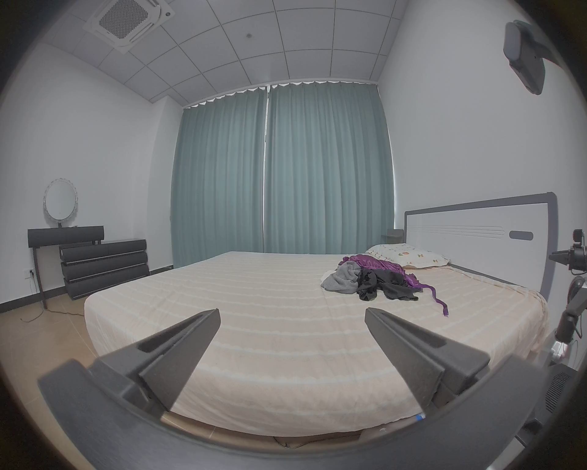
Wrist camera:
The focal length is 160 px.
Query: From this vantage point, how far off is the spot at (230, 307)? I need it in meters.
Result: 0.52 meters
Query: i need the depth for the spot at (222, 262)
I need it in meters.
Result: 1.20 meters
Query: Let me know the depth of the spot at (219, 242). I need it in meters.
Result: 2.11 meters
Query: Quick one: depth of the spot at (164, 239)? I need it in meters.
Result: 2.08 meters
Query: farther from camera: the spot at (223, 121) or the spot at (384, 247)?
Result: the spot at (223, 121)
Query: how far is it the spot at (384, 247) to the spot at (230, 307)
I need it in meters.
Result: 1.37 meters
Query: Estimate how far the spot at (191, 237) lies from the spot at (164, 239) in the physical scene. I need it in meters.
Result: 0.50 meters
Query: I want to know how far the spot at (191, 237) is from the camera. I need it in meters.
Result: 2.16 meters
